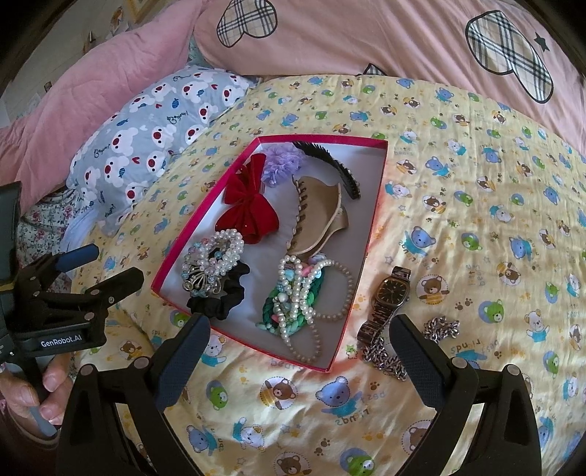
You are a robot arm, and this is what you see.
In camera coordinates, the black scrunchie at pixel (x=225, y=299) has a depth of 20cm.
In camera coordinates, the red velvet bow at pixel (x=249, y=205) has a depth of 26cm.
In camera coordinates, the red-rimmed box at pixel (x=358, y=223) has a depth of 23cm.
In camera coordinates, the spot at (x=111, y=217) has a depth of 37cm.
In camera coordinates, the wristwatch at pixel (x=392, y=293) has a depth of 18cm.
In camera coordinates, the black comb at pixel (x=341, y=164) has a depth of 27cm.
